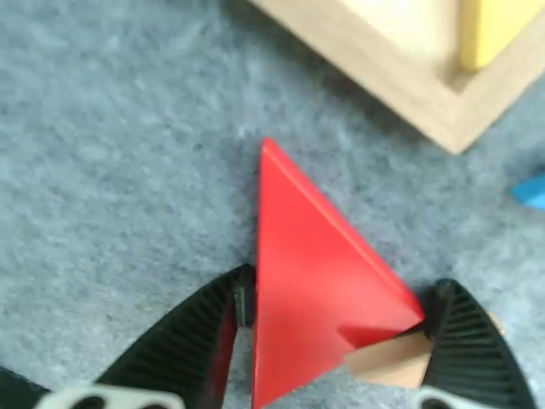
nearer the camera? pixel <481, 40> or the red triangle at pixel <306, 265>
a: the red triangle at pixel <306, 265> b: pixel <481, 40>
b
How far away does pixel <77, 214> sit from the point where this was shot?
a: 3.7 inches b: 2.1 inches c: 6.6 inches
a
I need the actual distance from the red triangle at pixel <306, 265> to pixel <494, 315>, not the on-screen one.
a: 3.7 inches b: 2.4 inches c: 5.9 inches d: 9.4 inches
b
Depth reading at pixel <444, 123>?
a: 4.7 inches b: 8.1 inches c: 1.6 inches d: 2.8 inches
d
